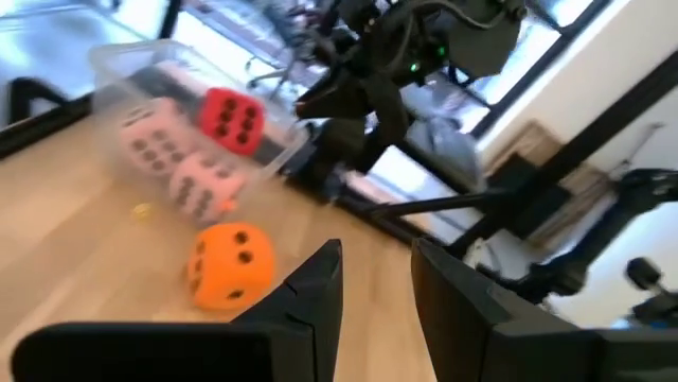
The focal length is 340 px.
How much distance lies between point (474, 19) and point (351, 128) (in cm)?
31.8

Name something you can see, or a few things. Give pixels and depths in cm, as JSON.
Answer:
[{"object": "orange die", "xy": [230, 265], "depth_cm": 38.5}]

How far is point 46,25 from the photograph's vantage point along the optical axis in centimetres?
193.0

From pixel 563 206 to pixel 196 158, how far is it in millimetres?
3660

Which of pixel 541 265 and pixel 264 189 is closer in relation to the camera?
pixel 264 189

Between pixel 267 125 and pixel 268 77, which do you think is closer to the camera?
pixel 267 125

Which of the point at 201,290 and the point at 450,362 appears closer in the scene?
the point at 450,362

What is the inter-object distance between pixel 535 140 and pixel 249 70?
2499mm

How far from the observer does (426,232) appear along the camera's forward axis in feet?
2.67

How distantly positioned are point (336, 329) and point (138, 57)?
51.7cm

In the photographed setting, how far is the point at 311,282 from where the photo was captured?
75 millimetres

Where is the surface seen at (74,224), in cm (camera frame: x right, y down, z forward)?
(-31.0, 3.4, 39.4)

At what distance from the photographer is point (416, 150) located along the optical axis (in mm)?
1076

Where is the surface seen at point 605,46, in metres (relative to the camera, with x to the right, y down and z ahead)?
(1.969, -1.114, 2.541)

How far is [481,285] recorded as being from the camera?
2.93 inches

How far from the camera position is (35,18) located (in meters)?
1.92

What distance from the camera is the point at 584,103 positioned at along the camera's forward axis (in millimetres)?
2739

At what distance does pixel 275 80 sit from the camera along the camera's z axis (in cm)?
269.1
